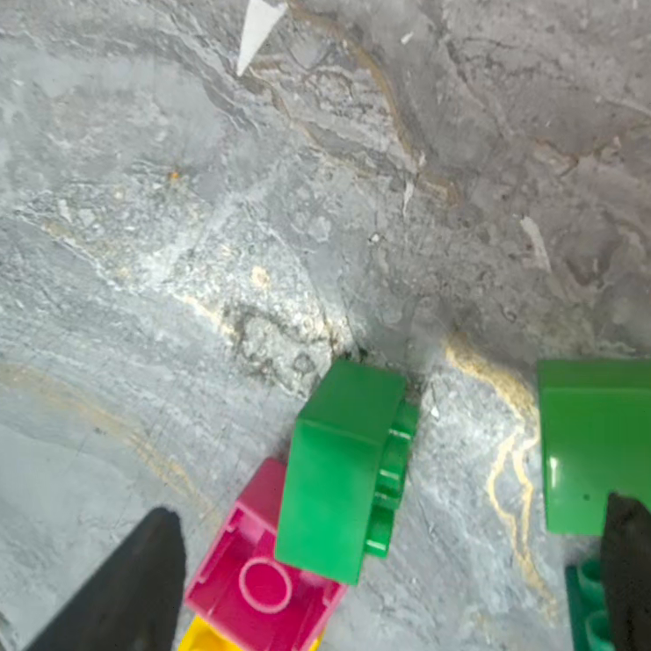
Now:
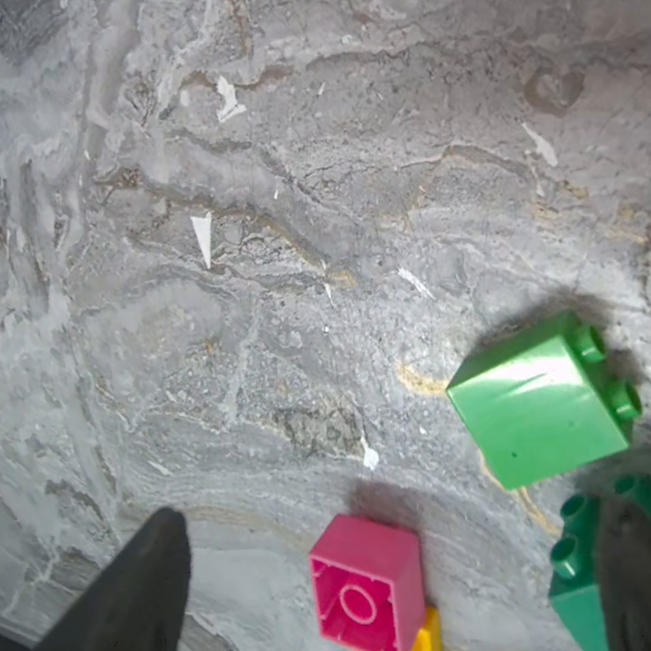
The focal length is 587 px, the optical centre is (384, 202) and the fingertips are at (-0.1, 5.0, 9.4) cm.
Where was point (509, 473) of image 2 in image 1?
[563, 514]
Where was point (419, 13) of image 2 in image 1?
out of view
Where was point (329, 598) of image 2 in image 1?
[229, 565]
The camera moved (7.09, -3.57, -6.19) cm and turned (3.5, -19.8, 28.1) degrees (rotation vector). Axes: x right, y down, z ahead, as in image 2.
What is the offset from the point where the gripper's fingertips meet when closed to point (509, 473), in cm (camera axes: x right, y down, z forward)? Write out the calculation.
In image 1: (563, 514)
Lens distortion: small
With the camera's turn undone = (563, 514) rotated by (-3.5, 19.8, -28.1) degrees = (1016, 430)
Shift in x = 1016 - 509 = 507 px
Pixels from centre = 1016 - 384 = 632 px
Depth = (focal length × move right - pixels from centre × move ahead) / shift = (587 × 7.09 - 632 × (-6.19)) / 507 = (4161.83 - (-3912.08)) / 507 = 8073.91 / 507 = 15.9 cm
Right of the camera ≈ 3.4 cm
Down from the camera ≈ 6.9 cm
Offset = (right, down, depth) - fingertips = (3.4, 6.9, 15.9) - (-0.1, 5.0, 9.4) = (3.5, 1.9, 6.5) cm
If I closed now, would that point be between the fingertips? no
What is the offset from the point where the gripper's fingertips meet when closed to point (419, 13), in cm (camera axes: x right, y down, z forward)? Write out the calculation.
In image 1: out of view, so can't triangulate
Estimated depth ≈ 15.9 cm
Right of the camera ≈ 1.0 cm
Down from the camera ≈ -4.8 cm
Offset = (right, down, depth) - fingertips = (1.0, -4.8, 15.9) - (-0.1, 5.0, 9.4) = (1.1, -9.8, 6.5) cm
If I closed now, would that point be between the fingertips? no
